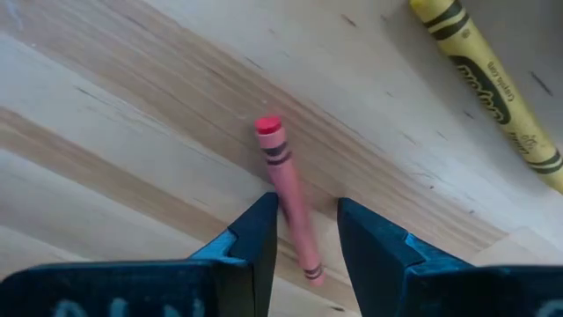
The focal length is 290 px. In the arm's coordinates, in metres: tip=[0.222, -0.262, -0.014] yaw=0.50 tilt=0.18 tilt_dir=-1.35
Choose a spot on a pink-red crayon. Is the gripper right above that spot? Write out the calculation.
Pink-red crayon: pixel (286, 188)
Going straight down, the gripper lands at: (314, 207)
Error right in the picture: about -0.011 m
Error up in the picture: about 0.016 m
Picture right, in the arm's axes = (cos(yaw), sin(yaw)) = (cos(0.50), sin(0.50)) = (0.878, 0.479)
Picture up, in the arm's axes = (-sin(yaw), cos(yaw)) = (-0.479, 0.878)
Move = error right * picture right + error up * picture up = -0.011 * (0.878, 0.479) + 0.016 * (-0.479, 0.878) = (-0.017, 0.009) m
Goal = tip + move = (0.222, -0.262) + (-0.017, 0.009) = (0.205, -0.253) m
Distance to move = sqrt((-0.017)^2 + 0.009^2) = 0.019 m
Lined up (within 0.02 m)? 0.019 < 0.02, so yes
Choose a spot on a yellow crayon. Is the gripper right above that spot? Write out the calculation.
Yellow crayon: pixel (488, 80)
Going straight down, the gripper lands at: (314, 207)
Error right in the picture: about 0.040 m
Error up in the picture: about 0.052 m
Picture right, in the arm's axes = (cos(yaw), sin(yaw)) = (cos(0.50), sin(0.50)) = (0.878, 0.479)
Picture up, in the arm's axes = (-sin(yaw), cos(yaw)) = (-0.479, 0.878)
Move = error right * picture right + error up * picture up = 0.040 * (0.878, 0.479) + 0.052 * (-0.479, 0.878) = (0.010, 0.065) m
Goal = tip + move = (0.222, -0.262) + (0.010, 0.065) = (0.232, -0.197) m
Distance to move = sqrt(0.010^2 + 0.065^2) = 0.066 m
Lined up (within 0.02 m)? 0.066 >= 0.02, so no
